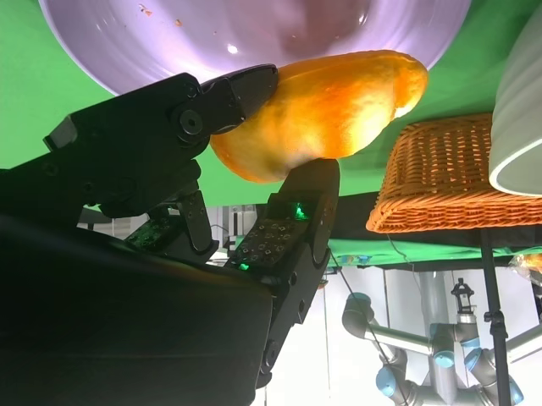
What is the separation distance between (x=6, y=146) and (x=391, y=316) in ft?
6.004

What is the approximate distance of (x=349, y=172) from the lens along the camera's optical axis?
1.403ft

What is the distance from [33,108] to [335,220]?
73.7 centimetres

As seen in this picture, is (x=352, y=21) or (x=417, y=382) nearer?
(x=352, y=21)

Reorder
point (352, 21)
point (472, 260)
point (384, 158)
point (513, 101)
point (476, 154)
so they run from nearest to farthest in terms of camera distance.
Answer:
point (513, 101) → point (352, 21) → point (476, 154) → point (384, 158) → point (472, 260)

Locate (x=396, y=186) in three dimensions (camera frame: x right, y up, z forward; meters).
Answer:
(0.107, 0.014, 0.292)

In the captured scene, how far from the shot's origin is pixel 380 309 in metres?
1.788

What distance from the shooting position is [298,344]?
6.218 feet

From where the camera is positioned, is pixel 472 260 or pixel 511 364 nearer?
pixel 472 260

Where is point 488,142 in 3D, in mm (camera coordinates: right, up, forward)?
(180, 51, 277)

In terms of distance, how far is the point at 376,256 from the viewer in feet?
3.318

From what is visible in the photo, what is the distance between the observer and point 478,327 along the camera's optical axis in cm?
138.1

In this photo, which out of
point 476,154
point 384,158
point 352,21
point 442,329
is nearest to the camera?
point 352,21

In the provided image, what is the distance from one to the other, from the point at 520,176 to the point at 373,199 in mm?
682

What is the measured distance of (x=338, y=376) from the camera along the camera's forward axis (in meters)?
1.813

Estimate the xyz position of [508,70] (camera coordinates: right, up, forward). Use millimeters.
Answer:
(108, 61, 150)

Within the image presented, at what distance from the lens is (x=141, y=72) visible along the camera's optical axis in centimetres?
20.1

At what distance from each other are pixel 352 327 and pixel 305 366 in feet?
1.981

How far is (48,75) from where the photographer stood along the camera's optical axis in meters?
0.206

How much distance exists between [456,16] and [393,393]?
67.48 inches

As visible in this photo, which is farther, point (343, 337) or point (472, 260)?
point (343, 337)

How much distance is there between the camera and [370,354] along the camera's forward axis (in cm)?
178.6

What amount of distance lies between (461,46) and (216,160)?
0.820 feet
